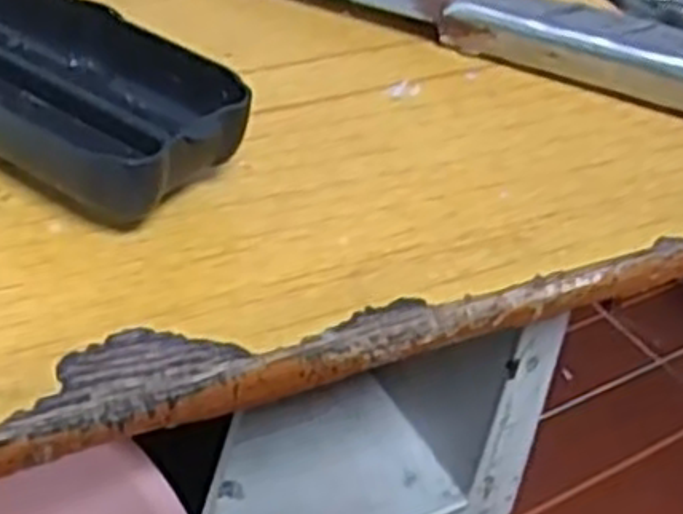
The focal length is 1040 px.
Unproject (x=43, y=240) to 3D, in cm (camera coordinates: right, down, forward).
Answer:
(-6.9, -0.4, 24.0)

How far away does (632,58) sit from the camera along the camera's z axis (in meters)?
0.318

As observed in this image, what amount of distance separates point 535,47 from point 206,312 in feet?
0.506

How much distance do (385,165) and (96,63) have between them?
0.083 m

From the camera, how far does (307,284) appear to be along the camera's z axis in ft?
0.785

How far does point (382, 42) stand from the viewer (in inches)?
13.36

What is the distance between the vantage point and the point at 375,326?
0.768ft

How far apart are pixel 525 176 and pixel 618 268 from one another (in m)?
0.039

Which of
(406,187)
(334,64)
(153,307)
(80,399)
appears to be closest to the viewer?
(80,399)

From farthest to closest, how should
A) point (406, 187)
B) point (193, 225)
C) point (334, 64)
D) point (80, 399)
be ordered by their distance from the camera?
point (334, 64), point (406, 187), point (193, 225), point (80, 399)

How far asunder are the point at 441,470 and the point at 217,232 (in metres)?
0.184

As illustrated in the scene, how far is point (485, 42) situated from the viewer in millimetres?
333

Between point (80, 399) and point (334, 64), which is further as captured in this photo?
point (334, 64)

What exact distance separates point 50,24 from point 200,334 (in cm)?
11.4

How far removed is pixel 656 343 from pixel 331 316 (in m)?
1.450

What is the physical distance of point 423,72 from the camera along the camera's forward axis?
12.83 inches

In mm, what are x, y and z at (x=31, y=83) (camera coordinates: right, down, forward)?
(-85, -47, 281)

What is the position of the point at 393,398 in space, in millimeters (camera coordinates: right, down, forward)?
(21, 57, 422)

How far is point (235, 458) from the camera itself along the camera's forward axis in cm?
39.2

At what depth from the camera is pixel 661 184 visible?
0.967 feet

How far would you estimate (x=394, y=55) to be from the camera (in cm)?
33.4

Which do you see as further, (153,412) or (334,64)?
(334,64)

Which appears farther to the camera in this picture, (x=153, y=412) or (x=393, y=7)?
(x=393, y=7)
